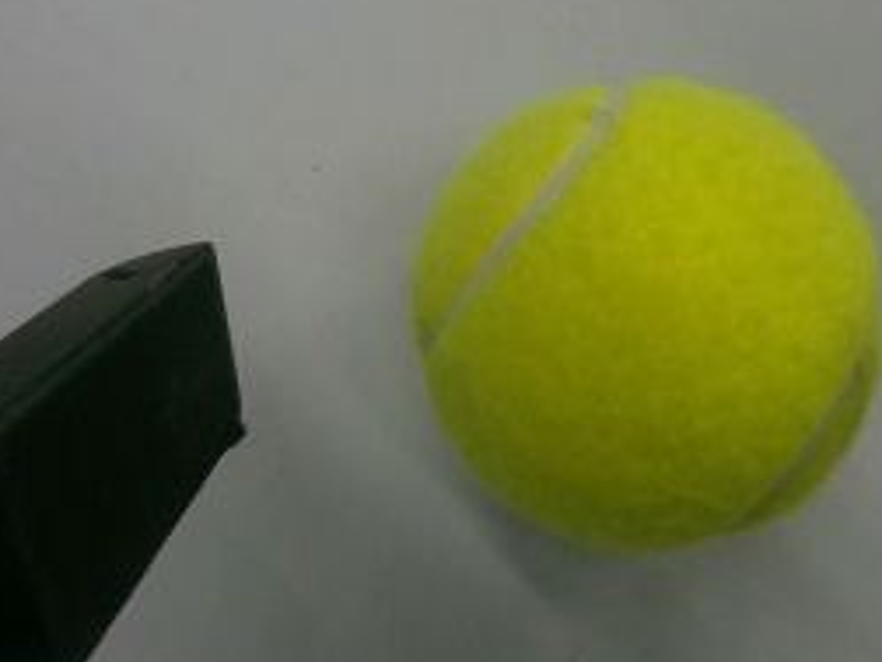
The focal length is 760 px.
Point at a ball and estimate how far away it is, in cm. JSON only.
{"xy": [649, 313], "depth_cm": 8.2}
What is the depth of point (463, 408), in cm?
9.5
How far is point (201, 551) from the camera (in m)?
0.13
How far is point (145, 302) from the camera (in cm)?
7.6
